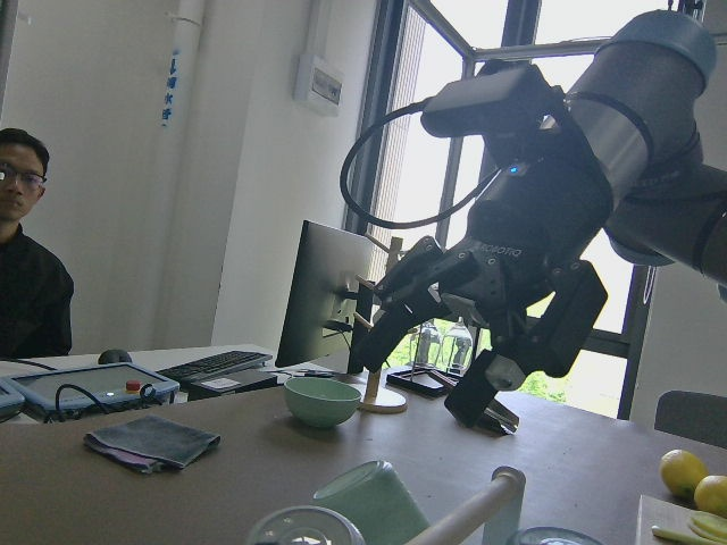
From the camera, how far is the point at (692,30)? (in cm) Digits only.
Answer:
37
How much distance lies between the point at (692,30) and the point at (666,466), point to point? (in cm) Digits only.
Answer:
70
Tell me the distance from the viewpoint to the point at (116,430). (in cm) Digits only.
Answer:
69
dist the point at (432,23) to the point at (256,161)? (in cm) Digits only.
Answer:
142
